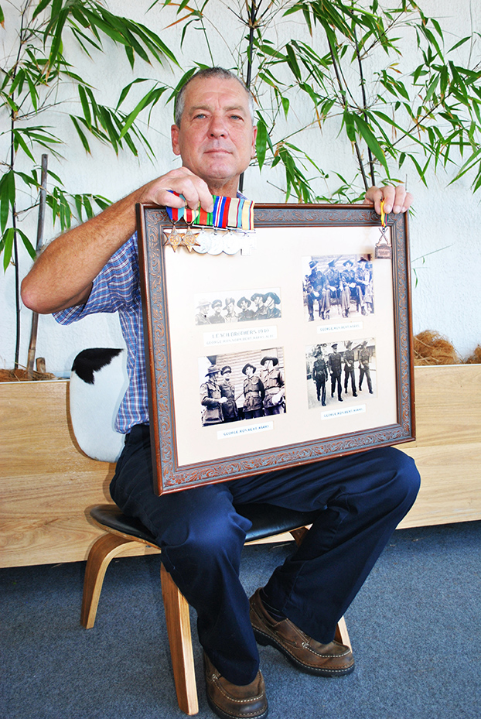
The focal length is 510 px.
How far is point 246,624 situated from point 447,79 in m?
1.78

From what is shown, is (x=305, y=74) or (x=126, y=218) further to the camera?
(x=305, y=74)

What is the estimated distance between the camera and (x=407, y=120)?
7.65 feet

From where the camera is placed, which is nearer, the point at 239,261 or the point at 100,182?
the point at 239,261

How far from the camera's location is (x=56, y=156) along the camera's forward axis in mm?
2010

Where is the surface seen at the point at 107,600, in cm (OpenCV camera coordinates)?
(-37, 67, 142)

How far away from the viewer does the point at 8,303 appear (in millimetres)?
2023

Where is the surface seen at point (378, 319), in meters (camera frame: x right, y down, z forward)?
(0.29, -0.08, 1.07)

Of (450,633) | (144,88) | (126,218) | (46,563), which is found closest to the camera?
(126,218)

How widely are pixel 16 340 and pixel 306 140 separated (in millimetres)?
1472

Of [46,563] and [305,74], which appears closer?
[46,563]

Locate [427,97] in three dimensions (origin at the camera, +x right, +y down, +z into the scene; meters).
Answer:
(0.62, -0.86, 1.69)

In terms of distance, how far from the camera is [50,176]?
2037 millimetres

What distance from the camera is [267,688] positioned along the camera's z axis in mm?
1064

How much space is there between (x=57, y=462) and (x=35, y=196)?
3.69 ft

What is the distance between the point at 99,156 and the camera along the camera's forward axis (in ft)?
6.77

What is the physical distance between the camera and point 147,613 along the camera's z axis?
135 centimetres

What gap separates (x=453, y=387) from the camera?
160cm

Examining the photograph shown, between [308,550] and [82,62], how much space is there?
6.48 ft

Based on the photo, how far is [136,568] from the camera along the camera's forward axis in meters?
1.61

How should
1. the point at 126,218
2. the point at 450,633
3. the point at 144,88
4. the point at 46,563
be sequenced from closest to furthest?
the point at 126,218 → the point at 450,633 → the point at 46,563 → the point at 144,88

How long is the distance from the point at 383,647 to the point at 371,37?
2.35 metres

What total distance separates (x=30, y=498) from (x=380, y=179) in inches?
76.4
